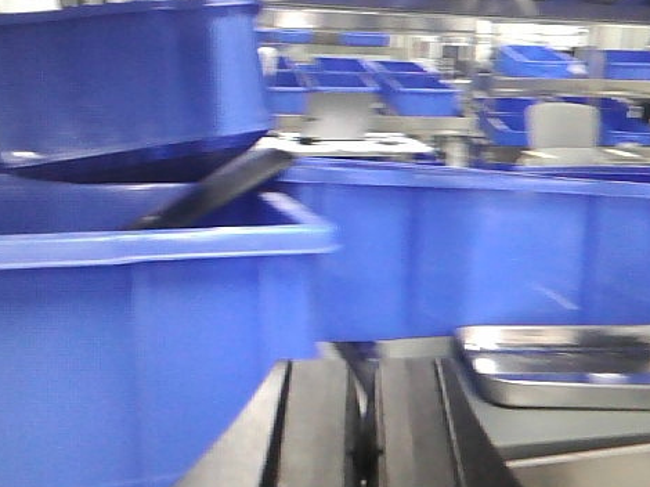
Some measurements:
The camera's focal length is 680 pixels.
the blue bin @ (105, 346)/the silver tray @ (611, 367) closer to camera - The blue bin
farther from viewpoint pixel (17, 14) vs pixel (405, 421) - Pixel (17, 14)
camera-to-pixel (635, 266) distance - 715 mm
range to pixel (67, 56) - 770 mm
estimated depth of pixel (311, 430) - 97 mm
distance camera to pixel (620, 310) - 718 mm
